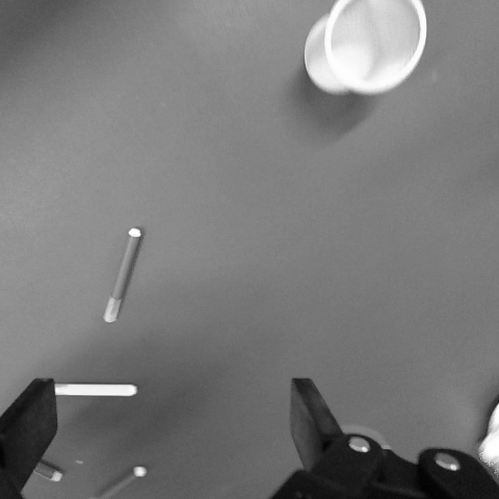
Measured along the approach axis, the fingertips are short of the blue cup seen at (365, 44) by 0.304 m.
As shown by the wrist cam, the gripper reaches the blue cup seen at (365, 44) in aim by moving up.
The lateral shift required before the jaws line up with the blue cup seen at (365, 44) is 0.204 m to the right.
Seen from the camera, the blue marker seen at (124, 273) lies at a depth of 0.522 m.
